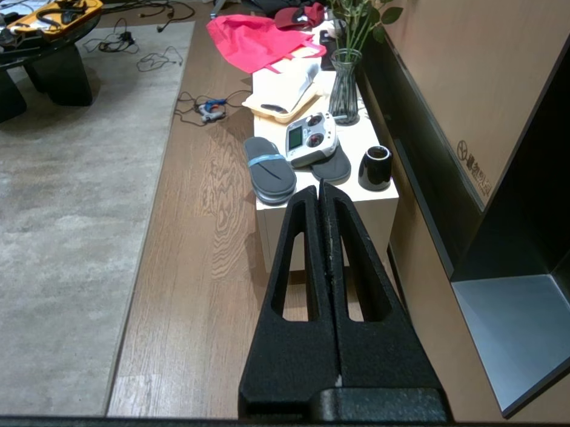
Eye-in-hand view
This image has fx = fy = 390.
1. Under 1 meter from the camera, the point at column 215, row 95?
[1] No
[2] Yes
[1] No
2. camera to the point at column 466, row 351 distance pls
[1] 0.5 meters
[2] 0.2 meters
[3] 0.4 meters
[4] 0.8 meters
[4] 0.8 meters
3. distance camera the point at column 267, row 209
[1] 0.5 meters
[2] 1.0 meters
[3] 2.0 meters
[2] 1.0 meters
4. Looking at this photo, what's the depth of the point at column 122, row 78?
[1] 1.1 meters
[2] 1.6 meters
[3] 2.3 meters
[3] 2.3 meters
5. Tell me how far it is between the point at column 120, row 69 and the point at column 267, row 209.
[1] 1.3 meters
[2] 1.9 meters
[2] 1.9 meters
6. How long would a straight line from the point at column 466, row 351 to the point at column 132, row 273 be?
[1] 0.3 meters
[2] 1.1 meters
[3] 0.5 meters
[2] 1.1 meters
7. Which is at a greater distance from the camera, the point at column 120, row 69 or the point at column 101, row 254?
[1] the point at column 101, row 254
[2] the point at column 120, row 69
[2] the point at column 120, row 69
